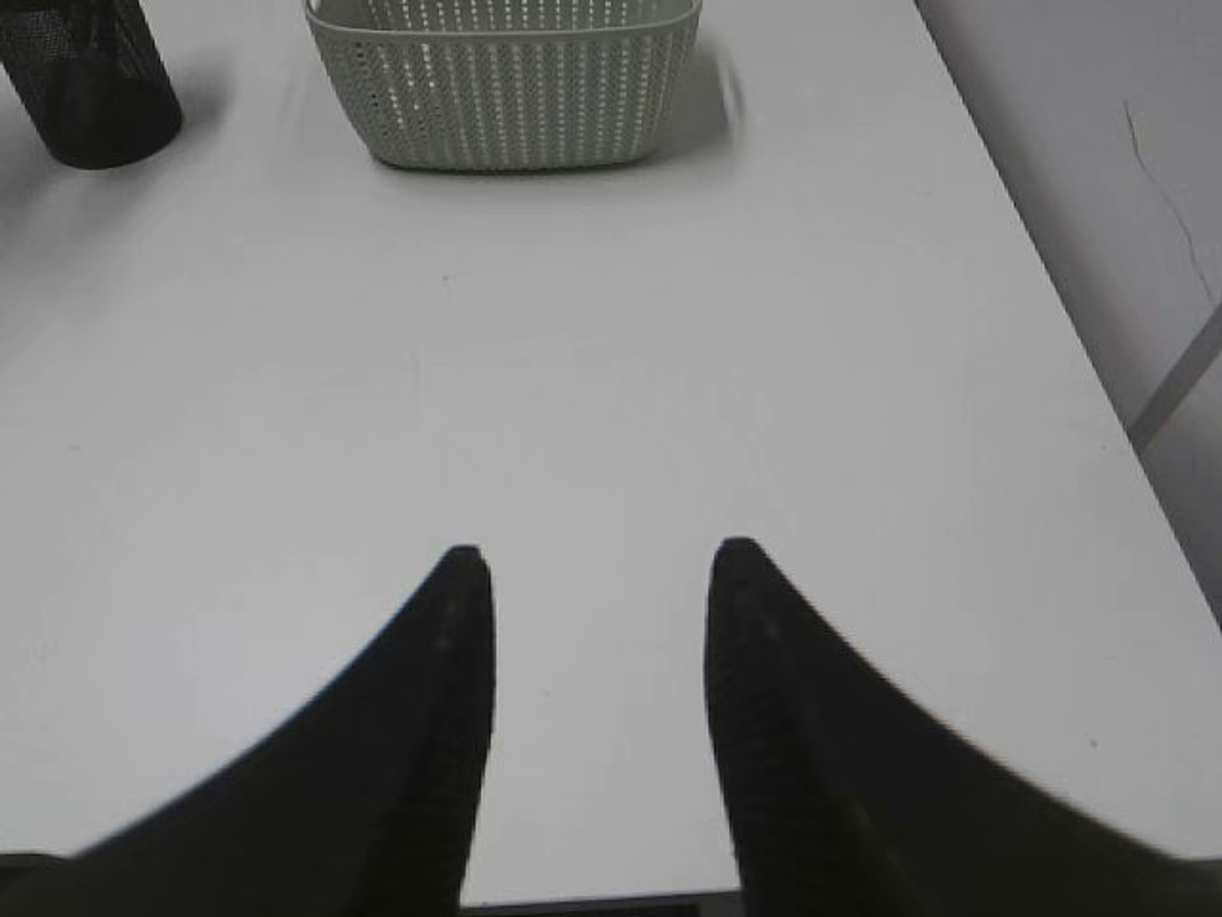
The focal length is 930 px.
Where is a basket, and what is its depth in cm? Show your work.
Position in the image: (447, 85)
Edges: (335, 85), (674, 85)
Apparent size = 674 - 335 = 339 px
Actual size ≈ 18.0 cm
Depth = focal length · actual size / apparent size = 930 · 18.0 / 339 = 49.4 cm
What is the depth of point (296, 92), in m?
0.59
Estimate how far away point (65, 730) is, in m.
0.33
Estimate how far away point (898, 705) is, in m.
0.08
